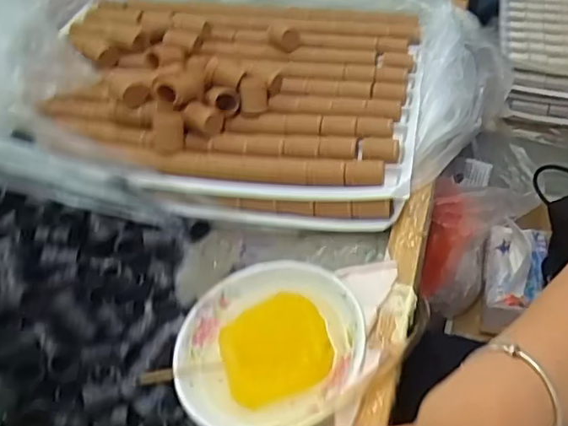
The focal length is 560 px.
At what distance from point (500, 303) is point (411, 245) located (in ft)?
1.151

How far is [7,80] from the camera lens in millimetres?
572

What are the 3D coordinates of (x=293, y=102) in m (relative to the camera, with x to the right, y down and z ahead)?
(0.011, -0.112, 0.574)

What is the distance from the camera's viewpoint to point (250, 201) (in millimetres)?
531

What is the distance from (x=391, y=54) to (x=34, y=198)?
1.203ft

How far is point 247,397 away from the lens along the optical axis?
0.422 meters

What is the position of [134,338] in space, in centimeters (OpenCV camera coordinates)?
(-10.7, 9.2, 47.1)

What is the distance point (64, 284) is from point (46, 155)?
0.114 m

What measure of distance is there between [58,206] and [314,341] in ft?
0.756

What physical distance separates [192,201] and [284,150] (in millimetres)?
93

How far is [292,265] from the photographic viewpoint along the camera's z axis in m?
0.476

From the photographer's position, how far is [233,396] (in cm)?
42.5

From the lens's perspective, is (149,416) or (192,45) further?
(192,45)

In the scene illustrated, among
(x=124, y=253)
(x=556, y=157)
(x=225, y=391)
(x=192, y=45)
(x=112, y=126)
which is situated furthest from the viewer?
(x=556, y=157)

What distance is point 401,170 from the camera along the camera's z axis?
50.7 centimetres

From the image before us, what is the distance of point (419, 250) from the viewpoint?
1.532 ft

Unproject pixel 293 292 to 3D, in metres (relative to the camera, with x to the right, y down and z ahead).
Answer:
(0.010, 0.061, 0.459)

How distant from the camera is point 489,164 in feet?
2.796

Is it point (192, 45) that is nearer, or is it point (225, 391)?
point (225, 391)

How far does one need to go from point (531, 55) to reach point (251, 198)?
1.734ft

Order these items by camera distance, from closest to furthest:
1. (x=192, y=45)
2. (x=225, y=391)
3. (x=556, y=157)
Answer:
(x=225, y=391) → (x=192, y=45) → (x=556, y=157)

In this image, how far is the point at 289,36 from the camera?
0.626m
